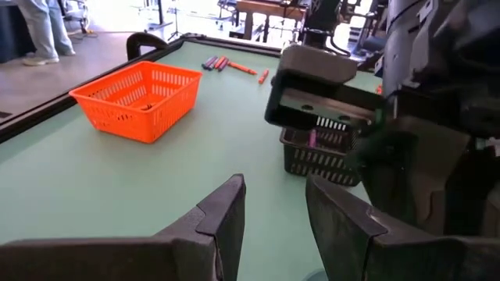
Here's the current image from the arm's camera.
Relative to my fingers, the orange bin at (x=139, y=97) is on my left.
Relative to my fingers, the black bin at (x=320, y=152) is on my right.
Along where the gripper points, the separation between its tips and the black bin at (x=320, y=152) is 180 millimetres.
The orange bin at (x=139, y=97) sits 446 millimetres from the camera.
